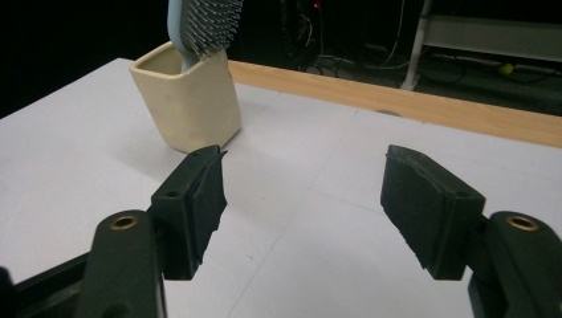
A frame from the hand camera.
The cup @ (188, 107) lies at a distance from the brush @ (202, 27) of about 76 millimeters.
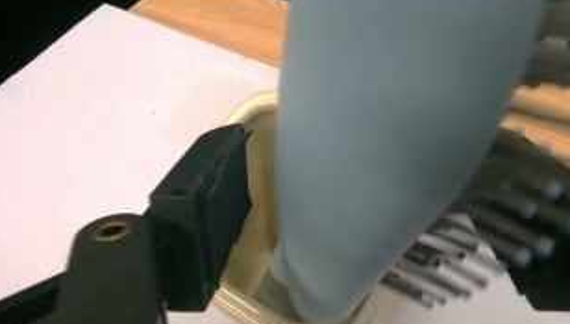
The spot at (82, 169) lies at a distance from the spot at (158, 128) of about 61 millimeters.
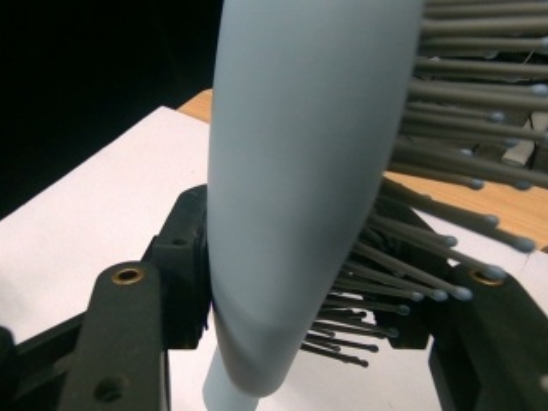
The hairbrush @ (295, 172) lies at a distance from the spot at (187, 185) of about 412 millimeters.
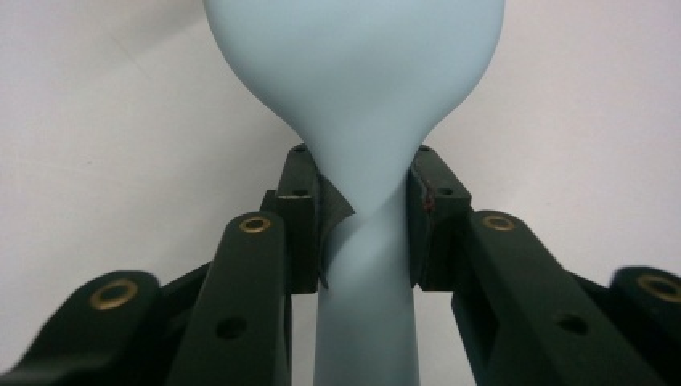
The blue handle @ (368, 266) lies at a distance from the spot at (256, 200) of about 79 millimeters.
